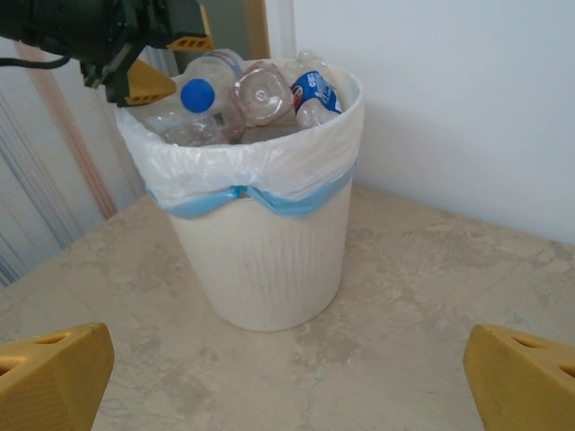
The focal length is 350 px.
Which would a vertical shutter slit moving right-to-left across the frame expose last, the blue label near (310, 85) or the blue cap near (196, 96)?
the blue cap
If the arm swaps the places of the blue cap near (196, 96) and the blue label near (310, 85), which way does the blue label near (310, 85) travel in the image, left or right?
left
